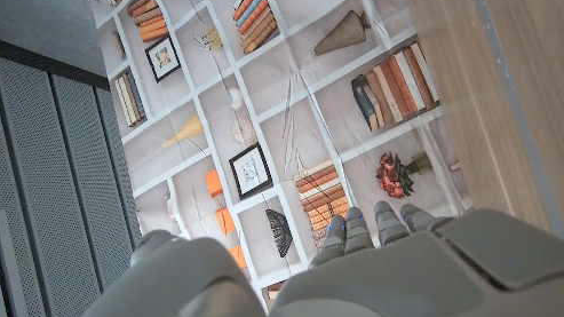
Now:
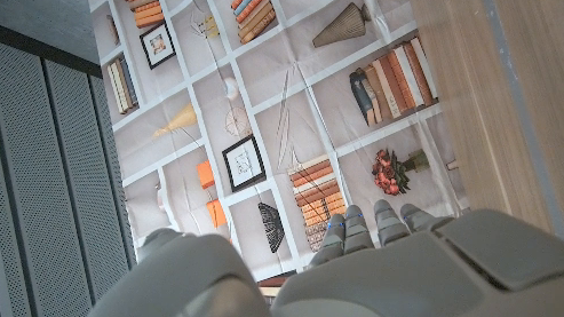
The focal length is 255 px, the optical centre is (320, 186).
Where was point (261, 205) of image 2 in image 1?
[268, 211]
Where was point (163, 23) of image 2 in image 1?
[167, 36]
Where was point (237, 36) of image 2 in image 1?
[240, 46]
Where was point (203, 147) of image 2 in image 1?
[210, 156]
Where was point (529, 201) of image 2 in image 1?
[530, 204]
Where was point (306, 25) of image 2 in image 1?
[307, 34]
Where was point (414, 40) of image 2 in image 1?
[414, 45]
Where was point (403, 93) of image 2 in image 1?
[404, 97]
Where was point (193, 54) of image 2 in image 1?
[198, 66]
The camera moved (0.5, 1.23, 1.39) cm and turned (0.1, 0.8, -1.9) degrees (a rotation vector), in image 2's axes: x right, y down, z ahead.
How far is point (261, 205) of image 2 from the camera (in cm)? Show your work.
Same point in image 1: (268, 211)
Lens distortion: small
Corrected for the turn = (268, 211) rotated by (-0.1, -0.8, 1.9) degrees = (263, 210)
Disparity in y = 210 - 205 = 5 px, too small to triangulate
Estimated depth ≈ 62.2 cm
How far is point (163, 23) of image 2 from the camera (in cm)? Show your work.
Same point in image 1: (167, 36)
Lens distortion: small, but non-square pixels can throw off triangulation
Estimated depth ≈ 73.2 cm
